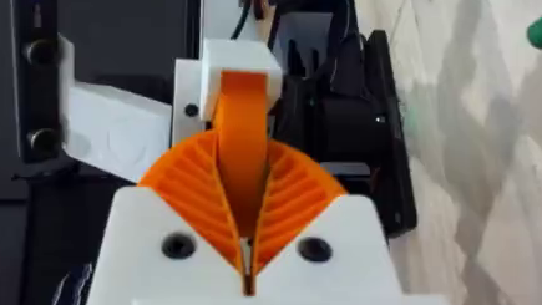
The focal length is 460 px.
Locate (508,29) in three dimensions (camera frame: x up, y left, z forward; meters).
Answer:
(0.075, -0.143, 0.283)

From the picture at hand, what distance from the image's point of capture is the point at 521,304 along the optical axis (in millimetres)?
281

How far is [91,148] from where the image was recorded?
33.9 centimetres

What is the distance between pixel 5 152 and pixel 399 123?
217.4cm

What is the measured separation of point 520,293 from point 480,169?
0.079 meters

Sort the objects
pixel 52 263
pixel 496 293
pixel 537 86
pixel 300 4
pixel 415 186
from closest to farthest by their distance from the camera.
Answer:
pixel 537 86 < pixel 496 293 < pixel 415 186 < pixel 300 4 < pixel 52 263

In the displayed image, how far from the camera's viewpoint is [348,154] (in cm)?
44.5

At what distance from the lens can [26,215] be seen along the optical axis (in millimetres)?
1986

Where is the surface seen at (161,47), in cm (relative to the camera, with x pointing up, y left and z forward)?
(52.7, 55.2, 223.1)

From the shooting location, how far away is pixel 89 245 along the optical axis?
1971mm

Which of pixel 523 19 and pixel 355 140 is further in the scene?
pixel 355 140

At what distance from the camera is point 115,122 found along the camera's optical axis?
0.325 metres

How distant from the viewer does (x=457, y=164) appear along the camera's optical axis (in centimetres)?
34.6

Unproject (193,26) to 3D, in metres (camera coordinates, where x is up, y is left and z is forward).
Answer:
(0.640, 0.393, 2.256)

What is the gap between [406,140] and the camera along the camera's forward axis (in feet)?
1.411

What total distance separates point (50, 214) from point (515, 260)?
203.8 cm

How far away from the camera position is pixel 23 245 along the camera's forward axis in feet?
6.567

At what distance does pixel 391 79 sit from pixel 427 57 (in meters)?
0.071

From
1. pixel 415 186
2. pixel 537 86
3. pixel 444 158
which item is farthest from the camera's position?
pixel 415 186

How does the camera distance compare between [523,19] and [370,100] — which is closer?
[523,19]

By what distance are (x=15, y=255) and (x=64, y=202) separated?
36.1 centimetres

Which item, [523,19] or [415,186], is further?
[415,186]

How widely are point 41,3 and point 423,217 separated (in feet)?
1.140
